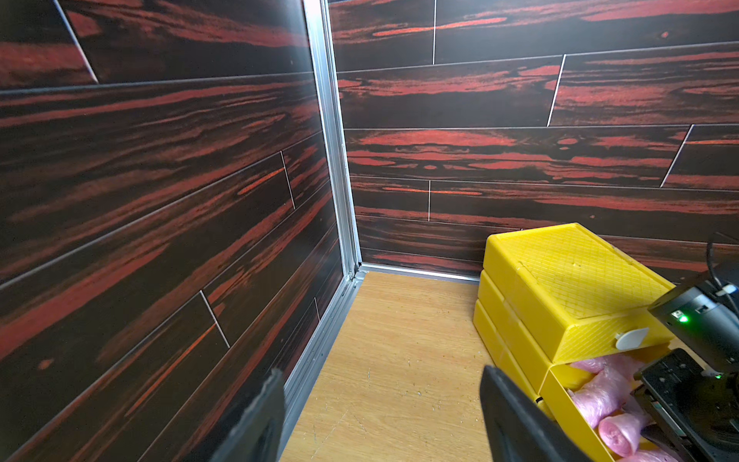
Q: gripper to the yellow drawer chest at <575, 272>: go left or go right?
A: I'd say right.
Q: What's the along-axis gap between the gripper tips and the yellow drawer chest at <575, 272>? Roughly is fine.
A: Approx. 26 cm.
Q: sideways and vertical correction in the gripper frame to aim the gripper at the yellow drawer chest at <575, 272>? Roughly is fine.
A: Move 29 cm right and 13 cm down.
